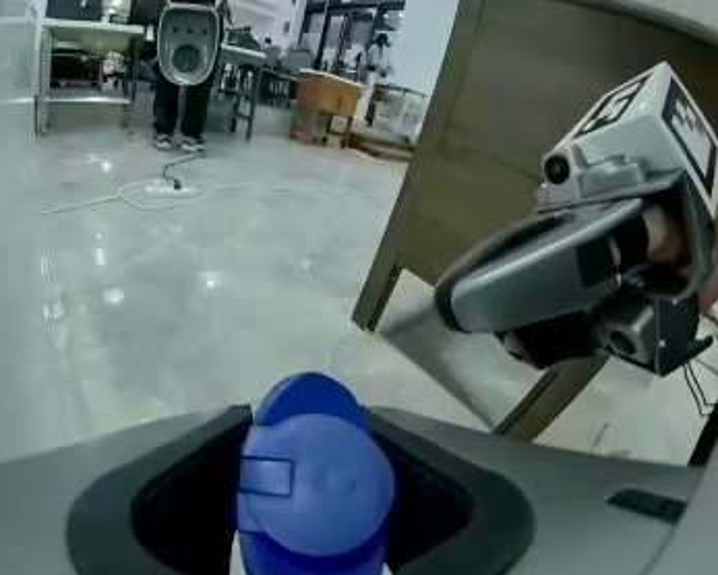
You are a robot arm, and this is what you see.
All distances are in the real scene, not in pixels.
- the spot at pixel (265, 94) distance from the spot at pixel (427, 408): 4.3 m
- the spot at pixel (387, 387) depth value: 0.7 m
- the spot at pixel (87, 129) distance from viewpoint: 1.7 m
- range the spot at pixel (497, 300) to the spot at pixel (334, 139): 3.8 m
